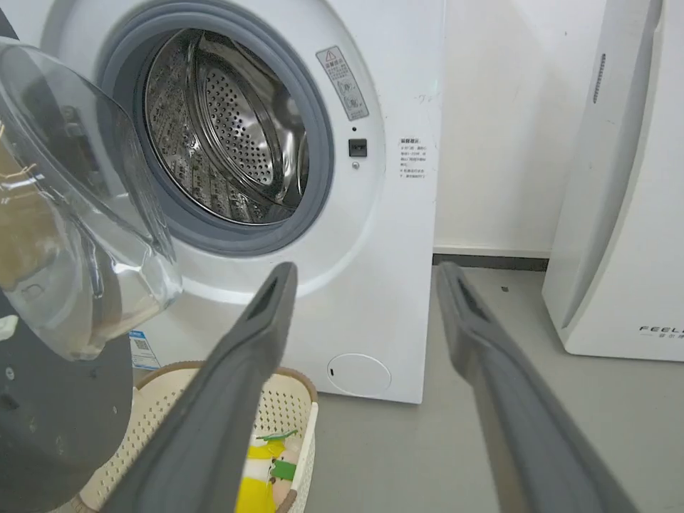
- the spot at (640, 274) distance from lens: 22.2 inches
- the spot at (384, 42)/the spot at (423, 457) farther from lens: the spot at (423, 457)
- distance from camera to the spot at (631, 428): 22.3 inches
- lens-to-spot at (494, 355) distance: 3.0 inches
